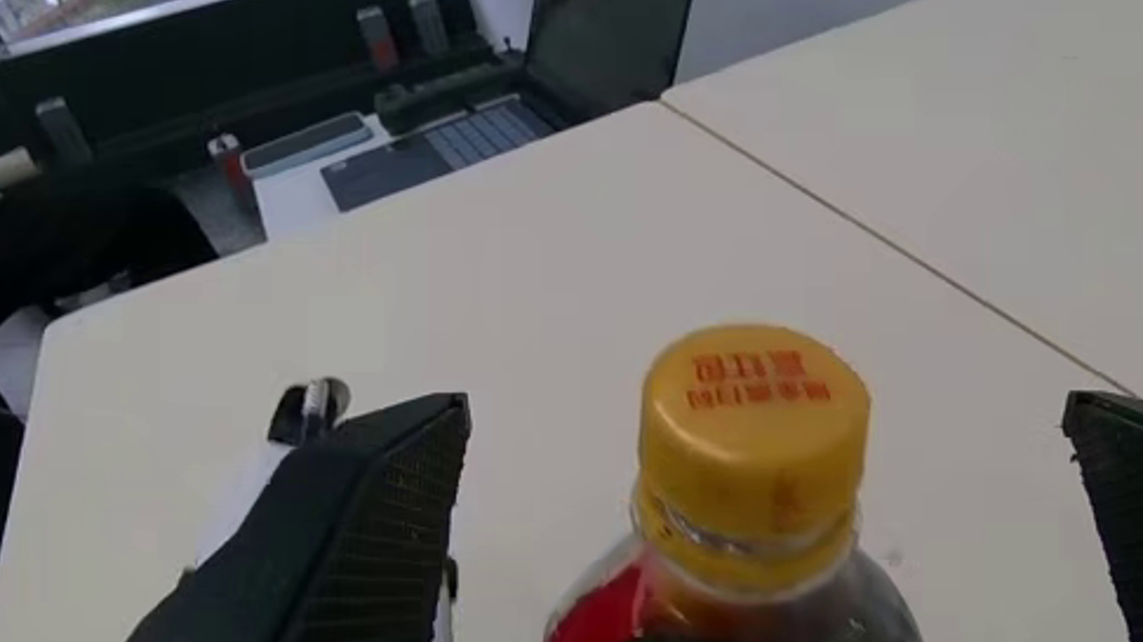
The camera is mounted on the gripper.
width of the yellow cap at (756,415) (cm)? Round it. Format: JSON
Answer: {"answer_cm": 2}
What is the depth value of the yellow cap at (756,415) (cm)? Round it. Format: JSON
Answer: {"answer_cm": 10}
